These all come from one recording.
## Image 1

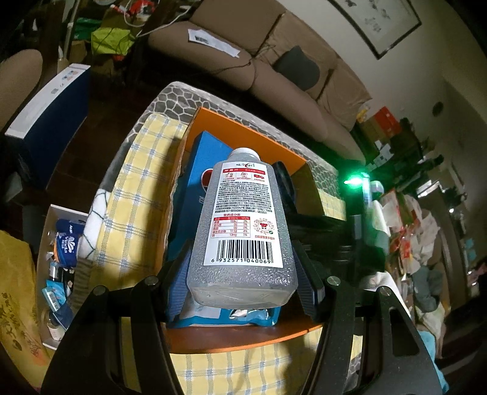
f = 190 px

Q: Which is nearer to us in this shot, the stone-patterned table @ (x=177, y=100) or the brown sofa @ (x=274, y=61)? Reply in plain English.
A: The nearer one is the stone-patterned table.
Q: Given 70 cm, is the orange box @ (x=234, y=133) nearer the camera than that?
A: Yes.
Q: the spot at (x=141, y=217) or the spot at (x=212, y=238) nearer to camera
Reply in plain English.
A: The spot at (x=212, y=238) is nearer.
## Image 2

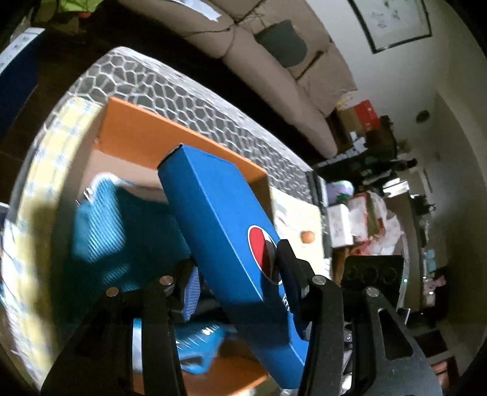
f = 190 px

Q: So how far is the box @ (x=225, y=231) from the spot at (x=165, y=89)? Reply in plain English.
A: About 32.9 cm apart.
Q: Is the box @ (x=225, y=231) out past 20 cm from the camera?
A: No.
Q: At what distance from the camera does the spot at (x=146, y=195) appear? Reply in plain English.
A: Roughly 22.0 cm.
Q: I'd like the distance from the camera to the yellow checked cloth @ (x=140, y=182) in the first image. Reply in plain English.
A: Around 24.0 cm.
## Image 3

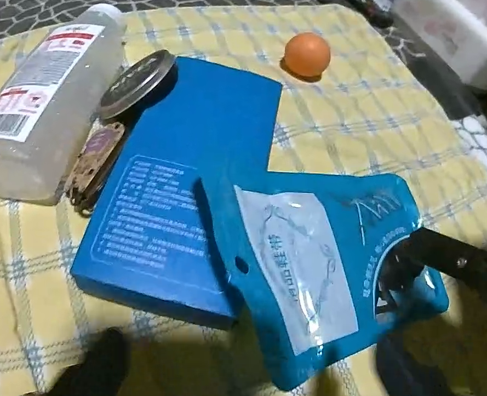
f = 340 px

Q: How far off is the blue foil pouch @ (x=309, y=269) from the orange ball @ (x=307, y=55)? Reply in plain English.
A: It comes to 18.1 cm.
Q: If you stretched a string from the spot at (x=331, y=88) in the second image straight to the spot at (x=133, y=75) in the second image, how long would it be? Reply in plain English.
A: About 164.7 cm, straight-line.
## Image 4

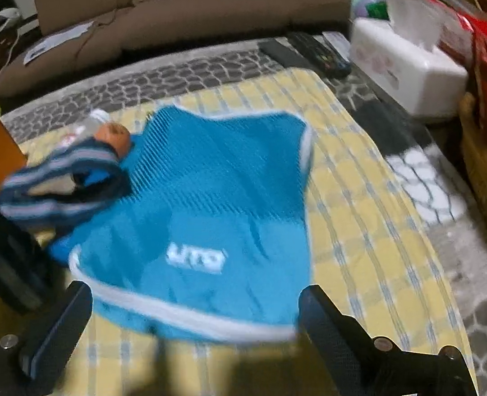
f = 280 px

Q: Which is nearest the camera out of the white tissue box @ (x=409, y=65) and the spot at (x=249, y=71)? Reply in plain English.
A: The white tissue box @ (x=409, y=65) is closer.
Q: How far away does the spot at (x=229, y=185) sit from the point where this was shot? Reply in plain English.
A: About 21.9 cm from the camera.
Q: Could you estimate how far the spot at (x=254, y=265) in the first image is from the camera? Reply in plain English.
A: The spot at (x=254, y=265) in the first image sits about 8.8 cm away.
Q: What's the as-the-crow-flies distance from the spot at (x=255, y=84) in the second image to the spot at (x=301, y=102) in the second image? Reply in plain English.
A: I'd say 47.5 cm.
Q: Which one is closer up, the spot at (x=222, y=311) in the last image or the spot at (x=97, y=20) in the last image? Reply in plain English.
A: It's the spot at (x=222, y=311) in the last image.
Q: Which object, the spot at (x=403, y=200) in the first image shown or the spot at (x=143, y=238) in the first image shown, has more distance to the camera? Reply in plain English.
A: That would be the spot at (x=403, y=200) in the first image shown.
